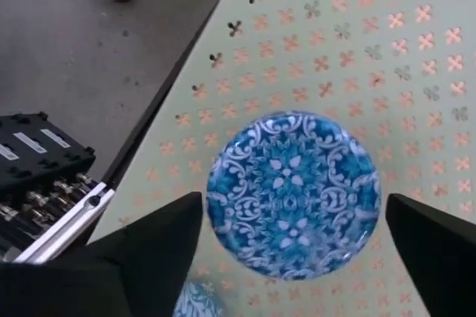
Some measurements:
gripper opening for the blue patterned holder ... 57 millimeters
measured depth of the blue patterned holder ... 95 millimeters
